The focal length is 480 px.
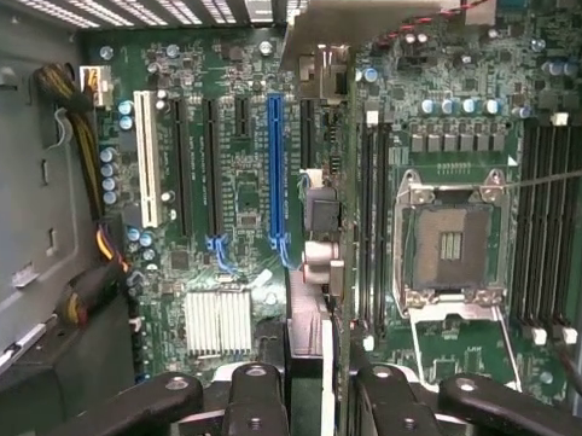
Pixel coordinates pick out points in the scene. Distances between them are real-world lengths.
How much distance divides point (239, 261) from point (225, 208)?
0.038 meters

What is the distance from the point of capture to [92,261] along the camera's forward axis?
307mm

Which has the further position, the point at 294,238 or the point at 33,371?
the point at 294,238

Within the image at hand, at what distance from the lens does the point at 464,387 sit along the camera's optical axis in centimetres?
10.3

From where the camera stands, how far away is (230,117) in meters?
0.301

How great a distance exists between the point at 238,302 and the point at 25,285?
0.445 ft

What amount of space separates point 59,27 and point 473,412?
28.0 centimetres

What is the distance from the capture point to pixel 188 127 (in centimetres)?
30.2

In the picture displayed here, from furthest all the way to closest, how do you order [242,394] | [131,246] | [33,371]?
[131,246] → [33,371] → [242,394]

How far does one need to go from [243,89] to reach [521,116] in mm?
176

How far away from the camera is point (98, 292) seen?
0.260 m

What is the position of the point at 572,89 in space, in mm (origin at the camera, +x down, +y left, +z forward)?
(-82, -180, 301)

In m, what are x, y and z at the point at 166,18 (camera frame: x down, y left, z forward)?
(-0.112, 0.070, 0.260)

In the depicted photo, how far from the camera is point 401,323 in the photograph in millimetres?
334

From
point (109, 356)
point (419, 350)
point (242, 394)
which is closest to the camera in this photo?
point (242, 394)

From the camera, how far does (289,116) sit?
0.301 meters

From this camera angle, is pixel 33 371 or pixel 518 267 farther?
pixel 518 267

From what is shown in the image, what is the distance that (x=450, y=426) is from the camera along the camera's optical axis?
99mm

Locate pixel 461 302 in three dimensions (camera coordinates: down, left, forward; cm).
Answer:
(5.7, -11.5, 32.4)

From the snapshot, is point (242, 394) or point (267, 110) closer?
point (242, 394)

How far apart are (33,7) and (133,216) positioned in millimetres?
137

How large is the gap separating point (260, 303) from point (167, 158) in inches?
4.55

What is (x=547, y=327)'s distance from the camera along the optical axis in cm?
32.4
